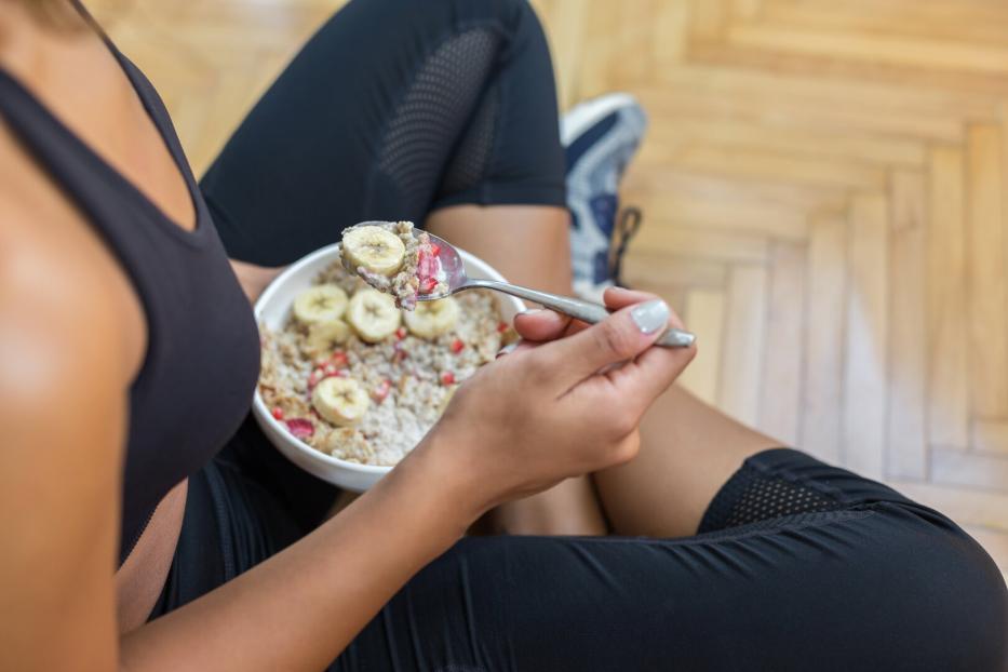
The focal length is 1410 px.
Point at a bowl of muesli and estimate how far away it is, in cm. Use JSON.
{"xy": [365, 364], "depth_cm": 83.7}
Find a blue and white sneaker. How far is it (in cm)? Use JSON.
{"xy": [599, 186], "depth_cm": 116.0}
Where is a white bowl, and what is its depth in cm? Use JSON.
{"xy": [278, 318], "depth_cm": 84.1}
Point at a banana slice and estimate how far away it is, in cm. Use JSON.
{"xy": [374, 250], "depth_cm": 71.7}
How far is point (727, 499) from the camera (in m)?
0.818
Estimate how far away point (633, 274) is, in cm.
119.6
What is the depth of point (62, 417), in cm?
53.3
